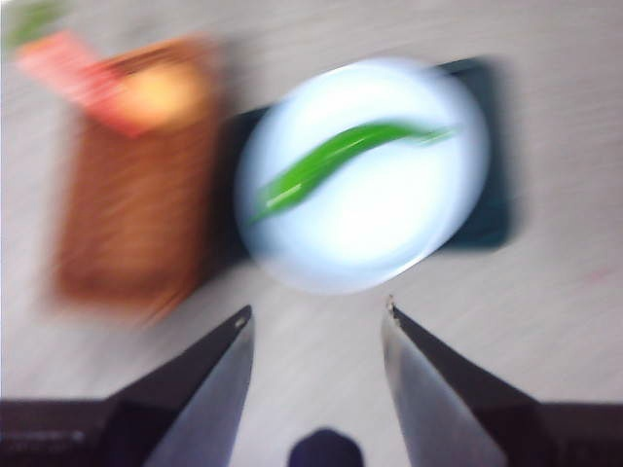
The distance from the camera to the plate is 34 cm.
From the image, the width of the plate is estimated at 24 cm.
